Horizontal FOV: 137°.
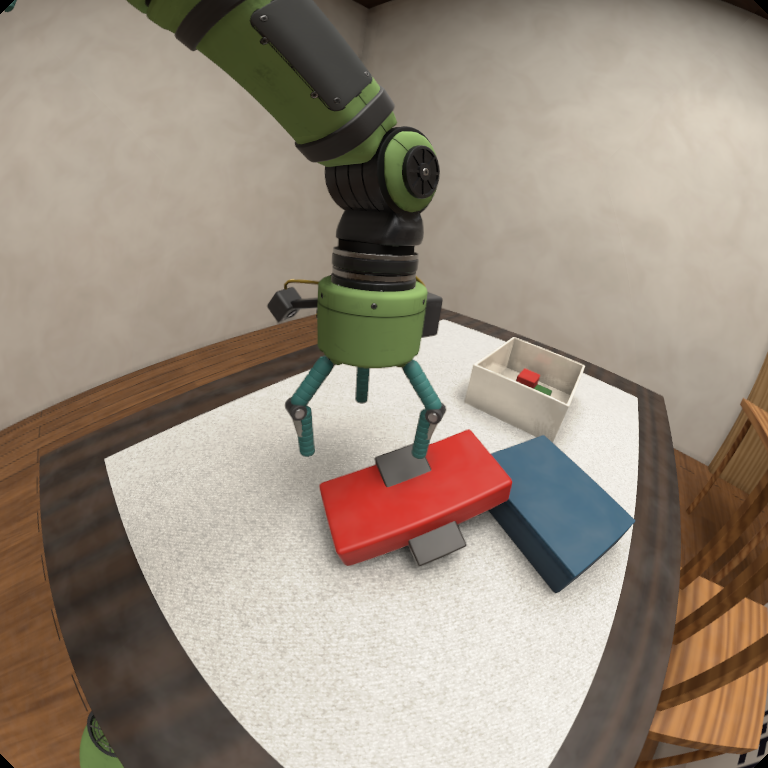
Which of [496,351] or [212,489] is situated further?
[496,351]

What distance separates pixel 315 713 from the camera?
0.479 ft

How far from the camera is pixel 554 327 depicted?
6.761 ft

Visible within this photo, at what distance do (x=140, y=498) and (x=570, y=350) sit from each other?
2417mm

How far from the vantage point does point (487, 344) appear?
80.1cm

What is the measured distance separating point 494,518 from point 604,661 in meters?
0.213

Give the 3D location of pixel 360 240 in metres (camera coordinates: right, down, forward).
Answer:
(-0.016, -0.096, 0.200)

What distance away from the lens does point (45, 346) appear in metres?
1.276

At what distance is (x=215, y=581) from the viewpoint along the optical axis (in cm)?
23.4

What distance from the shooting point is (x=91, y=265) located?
1.384 m

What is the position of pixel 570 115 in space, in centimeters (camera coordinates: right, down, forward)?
(125.0, -180.0, 135.3)

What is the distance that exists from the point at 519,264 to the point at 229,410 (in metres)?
2.209

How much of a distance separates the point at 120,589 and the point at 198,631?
10.4cm

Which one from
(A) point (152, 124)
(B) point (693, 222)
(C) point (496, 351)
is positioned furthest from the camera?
(A) point (152, 124)

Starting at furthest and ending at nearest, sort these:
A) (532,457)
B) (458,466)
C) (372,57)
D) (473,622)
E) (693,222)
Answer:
1. (372,57)
2. (693,222)
3. (532,457)
4. (458,466)
5. (473,622)

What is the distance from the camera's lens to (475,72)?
157.0 cm

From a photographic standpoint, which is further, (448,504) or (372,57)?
(372,57)

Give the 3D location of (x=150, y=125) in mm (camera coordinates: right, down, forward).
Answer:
(-1555, -1722, 1227)

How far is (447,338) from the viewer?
807mm

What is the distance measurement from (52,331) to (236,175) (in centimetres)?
176.3

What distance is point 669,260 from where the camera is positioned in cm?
134.4

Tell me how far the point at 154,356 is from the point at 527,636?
2.662 m

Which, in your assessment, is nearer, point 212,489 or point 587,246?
point 212,489
